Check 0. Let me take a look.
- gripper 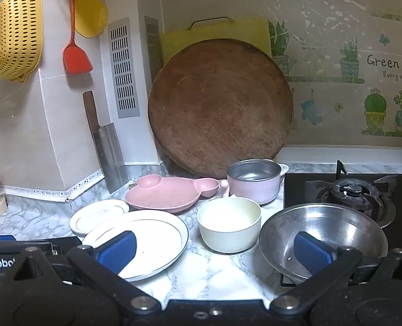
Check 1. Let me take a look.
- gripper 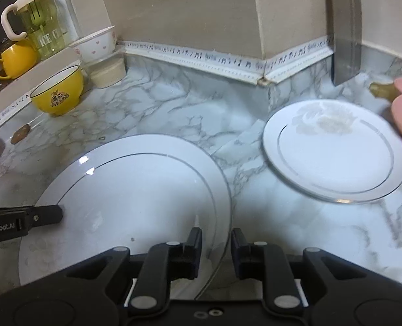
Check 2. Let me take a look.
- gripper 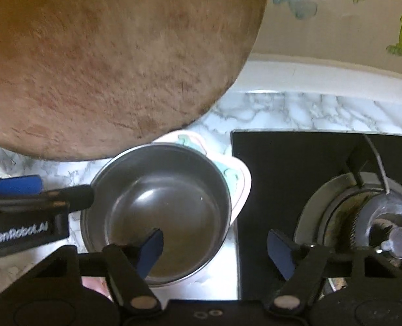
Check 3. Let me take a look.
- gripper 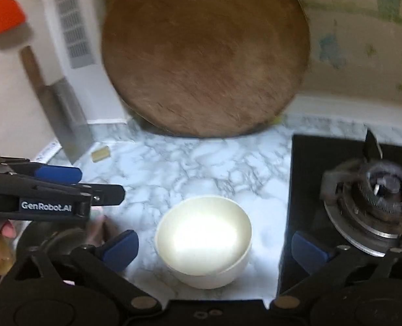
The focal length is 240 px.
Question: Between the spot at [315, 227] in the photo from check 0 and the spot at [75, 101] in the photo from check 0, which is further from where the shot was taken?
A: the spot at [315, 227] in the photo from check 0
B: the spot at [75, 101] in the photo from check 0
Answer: B

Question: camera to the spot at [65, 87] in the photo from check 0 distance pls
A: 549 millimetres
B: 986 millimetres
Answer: A

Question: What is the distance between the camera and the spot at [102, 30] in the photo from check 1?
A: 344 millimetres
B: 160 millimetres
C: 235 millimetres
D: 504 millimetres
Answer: D

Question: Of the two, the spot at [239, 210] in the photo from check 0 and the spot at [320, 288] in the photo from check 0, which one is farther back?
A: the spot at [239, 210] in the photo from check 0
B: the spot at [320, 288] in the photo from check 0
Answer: A

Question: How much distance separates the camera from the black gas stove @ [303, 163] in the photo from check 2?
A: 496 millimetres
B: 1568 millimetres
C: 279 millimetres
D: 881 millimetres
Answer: C

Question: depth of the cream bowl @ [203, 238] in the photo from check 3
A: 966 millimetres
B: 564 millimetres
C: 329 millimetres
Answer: C

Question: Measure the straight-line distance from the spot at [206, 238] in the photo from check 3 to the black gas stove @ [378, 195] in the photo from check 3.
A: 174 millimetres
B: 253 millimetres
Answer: B

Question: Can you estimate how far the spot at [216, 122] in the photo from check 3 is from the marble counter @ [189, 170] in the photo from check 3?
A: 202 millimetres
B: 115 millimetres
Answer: B

